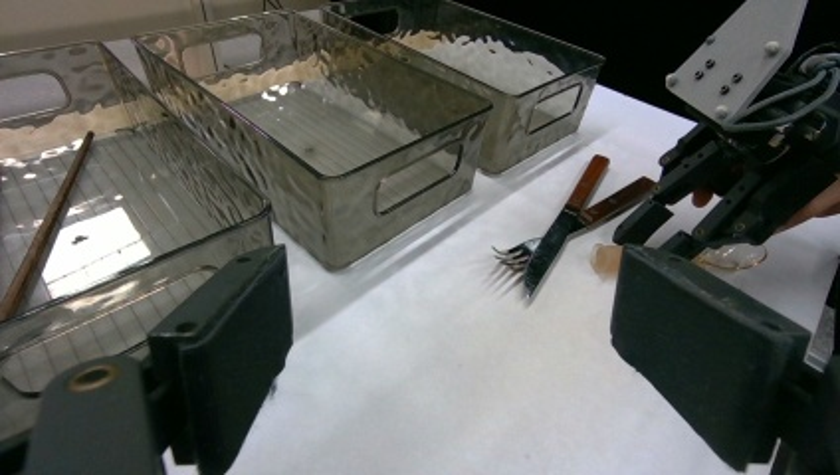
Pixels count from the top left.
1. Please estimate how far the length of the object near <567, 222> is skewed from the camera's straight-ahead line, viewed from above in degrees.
about 27 deg
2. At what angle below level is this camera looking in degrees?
about 43 deg
